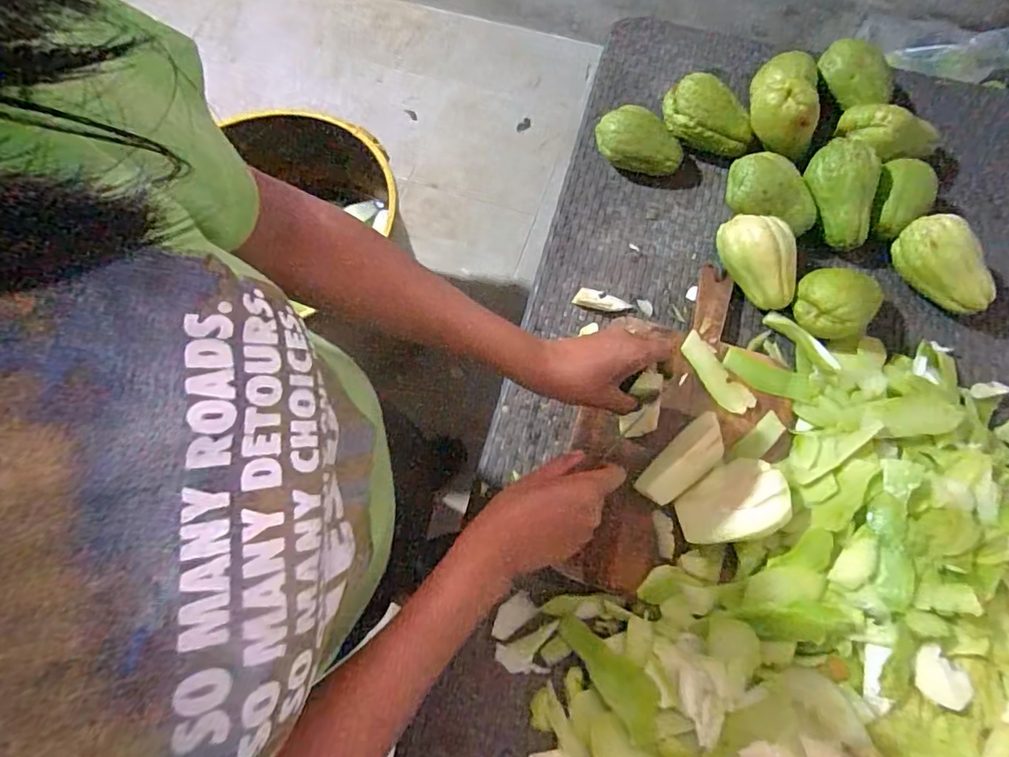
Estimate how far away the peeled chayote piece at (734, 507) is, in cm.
53.5
